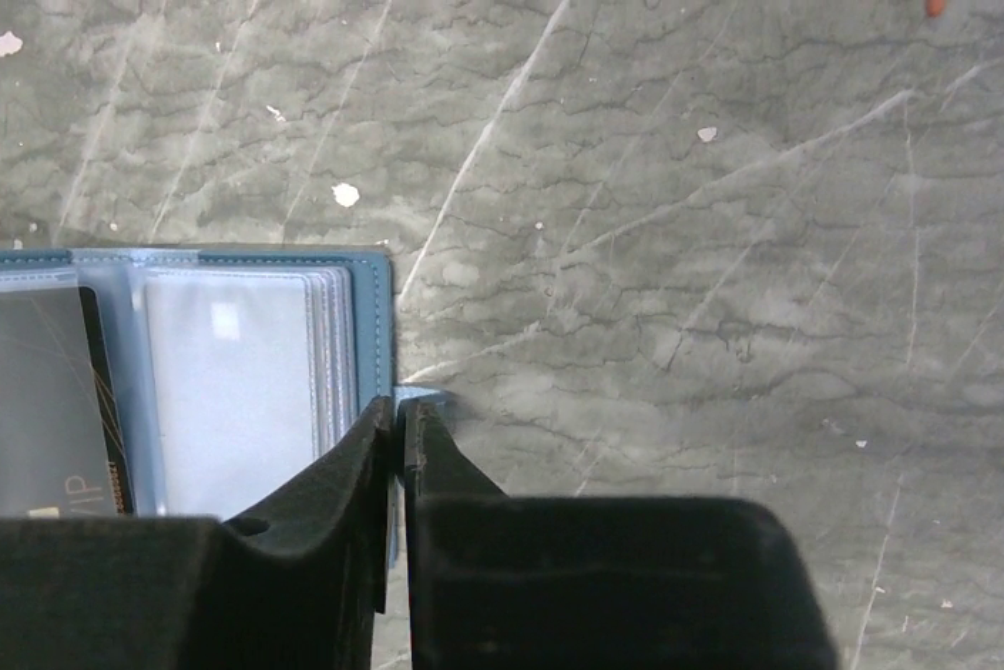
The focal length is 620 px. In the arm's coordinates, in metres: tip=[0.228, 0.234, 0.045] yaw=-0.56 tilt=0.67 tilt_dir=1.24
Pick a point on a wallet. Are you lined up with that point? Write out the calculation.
Wallet: pixel (91, 381)
Spot straight below the gripper: (432, 374)
Error right in the picture: about -0.105 m
Error up in the picture: about -0.004 m
Picture right, in the arm's axes = (cos(yaw), sin(yaw)) = (cos(-0.56), sin(-0.56)) = (0.847, -0.531)
Picture up, in the arm's axes = (-sin(yaw), cos(yaw)) = (0.531, 0.847)
Move = error right * picture right + error up * picture up = -0.105 * (0.847, -0.531) + (-0.004) * (0.531, 0.847) = (-0.091, 0.052) m
Target = tip + move = (0.228, 0.234) + (-0.091, 0.052) = (0.137, 0.286) m
Distance to move = sqrt((-0.091)^2 + 0.052^2) = 0.105 m
Lined up (within 0.02 m)? 0.105 >= 0.02, so no
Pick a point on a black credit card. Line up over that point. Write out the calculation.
Black credit card: pixel (0, 355)
Spot straight below the gripper: (432, 374)
Error right in the picture: about -0.134 m
Error up in the picture: about 0.003 m
Picture right, in the arm's axes = (cos(yaw), sin(yaw)) = (cos(-0.56), sin(-0.56)) = (0.847, -0.531)
Picture up, in the arm's axes = (-sin(yaw), cos(yaw)) = (0.531, 0.847)
Move = error right * picture right + error up * picture up = -0.134 * (0.847, -0.531) + 0.003 * (0.531, 0.847) = (-0.112, 0.074) m
Target = tip + move = (0.228, 0.234) + (-0.112, 0.074) = (0.116, 0.308) m
Distance to move = sqrt((-0.112)^2 + 0.074^2) = 0.134 m
Lined up to begin with (within 0.02 m)? 0.134 >= 0.02, so no
